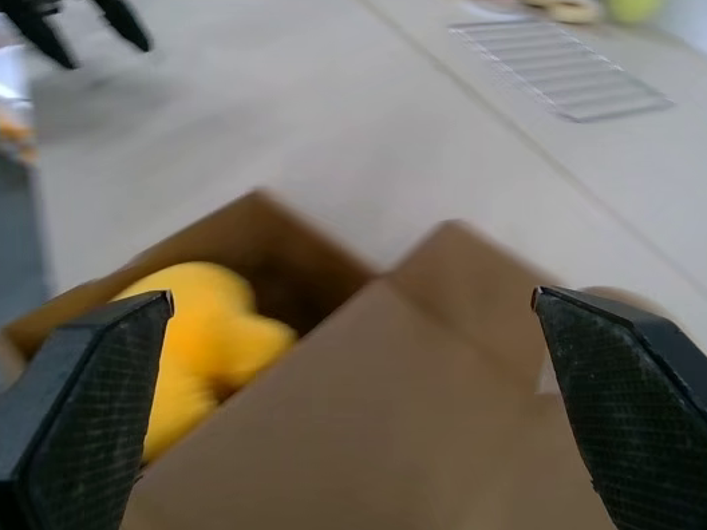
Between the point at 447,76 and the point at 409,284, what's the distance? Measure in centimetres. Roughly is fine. 37cm
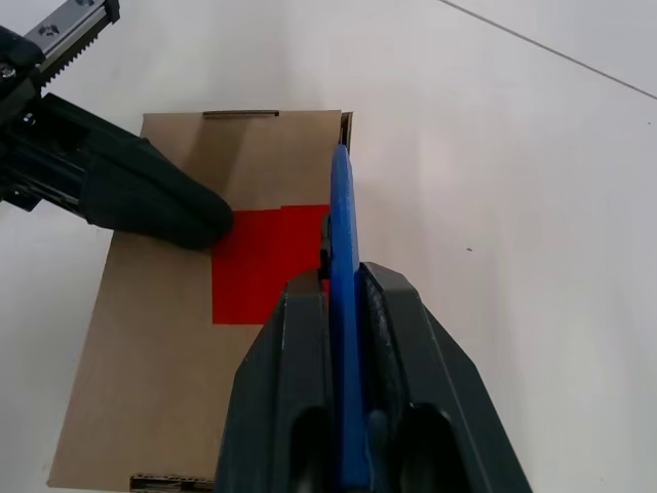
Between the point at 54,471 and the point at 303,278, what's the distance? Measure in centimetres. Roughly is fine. 10cm
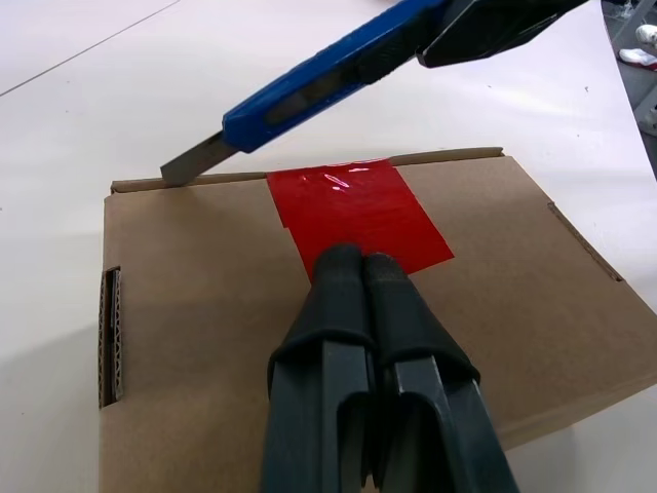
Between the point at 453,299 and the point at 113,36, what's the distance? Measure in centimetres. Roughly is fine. 32cm
